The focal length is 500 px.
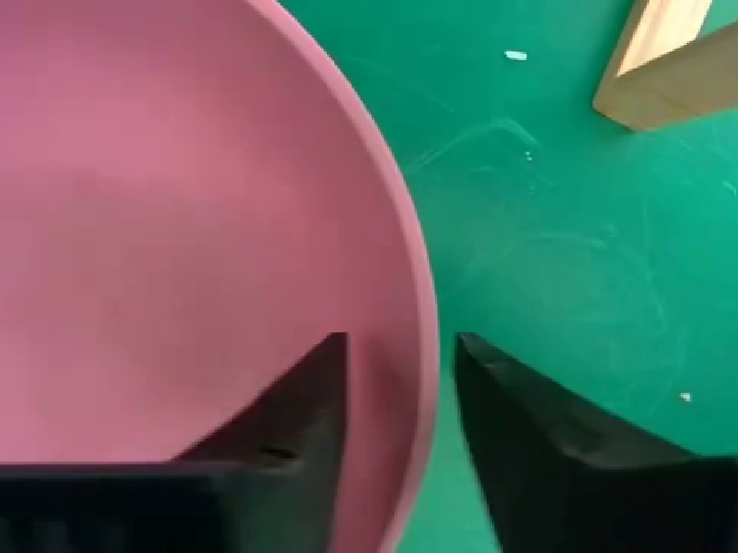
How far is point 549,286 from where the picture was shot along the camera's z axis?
0.173 meters

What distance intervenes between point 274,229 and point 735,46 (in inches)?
4.46

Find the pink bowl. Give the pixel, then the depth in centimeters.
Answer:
(106, 245), 14.2 centimeters

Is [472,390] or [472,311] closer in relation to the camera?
[472,390]

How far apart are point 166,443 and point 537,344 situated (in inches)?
4.89

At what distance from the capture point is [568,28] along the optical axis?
6.49 inches

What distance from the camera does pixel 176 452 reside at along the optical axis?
148 millimetres

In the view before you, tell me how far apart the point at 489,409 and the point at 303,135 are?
2.66 inches

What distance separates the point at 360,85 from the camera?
159 mm

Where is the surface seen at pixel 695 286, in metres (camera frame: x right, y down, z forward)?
(0.117, 0.004, 0.179)

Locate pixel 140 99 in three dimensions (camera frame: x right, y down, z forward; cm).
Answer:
(-5.8, -4.5, 12.6)

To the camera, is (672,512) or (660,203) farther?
(660,203)

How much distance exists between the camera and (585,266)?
0.174 m

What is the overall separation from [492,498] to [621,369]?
117 millimetres

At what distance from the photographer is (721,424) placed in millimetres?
185

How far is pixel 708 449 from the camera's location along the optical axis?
0.610 feet

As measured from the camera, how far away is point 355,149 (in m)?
0.094
